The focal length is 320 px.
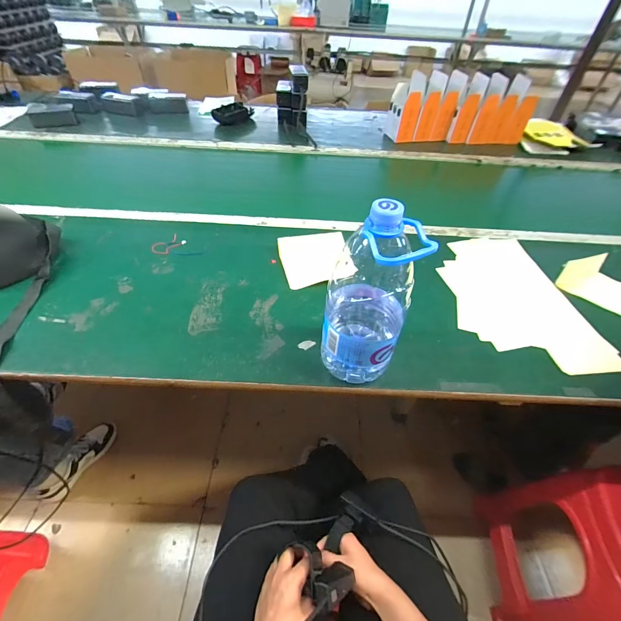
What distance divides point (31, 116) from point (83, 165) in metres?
0.192

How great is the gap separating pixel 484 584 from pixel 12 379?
1.273 metres

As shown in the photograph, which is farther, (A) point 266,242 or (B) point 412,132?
(B) point 412,132

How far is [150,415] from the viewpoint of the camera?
1.165 m

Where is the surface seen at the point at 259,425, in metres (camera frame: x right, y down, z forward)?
(-0.193, 0.435, 1.206)

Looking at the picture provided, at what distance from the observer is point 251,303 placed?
56.0cm

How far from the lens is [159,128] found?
4.165 ft

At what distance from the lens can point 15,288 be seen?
22.50 inches

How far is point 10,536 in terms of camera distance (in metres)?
0.848

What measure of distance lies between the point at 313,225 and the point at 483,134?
77.5 centimetres

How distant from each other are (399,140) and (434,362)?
0.883 m

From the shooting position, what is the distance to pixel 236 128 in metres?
1.236

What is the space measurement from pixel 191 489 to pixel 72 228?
855 mm

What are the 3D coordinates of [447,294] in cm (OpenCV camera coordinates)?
(25.7, -3.1, 59.9)

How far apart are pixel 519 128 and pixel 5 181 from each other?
191.1 cm

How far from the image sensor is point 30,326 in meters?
0.512

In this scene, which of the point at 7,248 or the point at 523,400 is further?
the point at 7,248

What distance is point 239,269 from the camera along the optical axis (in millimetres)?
621

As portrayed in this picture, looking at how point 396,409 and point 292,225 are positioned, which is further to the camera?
point 396,409

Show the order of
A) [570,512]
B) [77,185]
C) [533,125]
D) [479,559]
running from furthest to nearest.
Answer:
1. [77,185]
2. [533,125]
3. [479,559]
4. [570,512]

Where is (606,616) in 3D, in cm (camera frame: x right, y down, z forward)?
(60.6, 62.8, 65.5)

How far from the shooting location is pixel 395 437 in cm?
122.9

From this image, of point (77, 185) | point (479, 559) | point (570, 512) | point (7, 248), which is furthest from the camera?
point (77, 185)
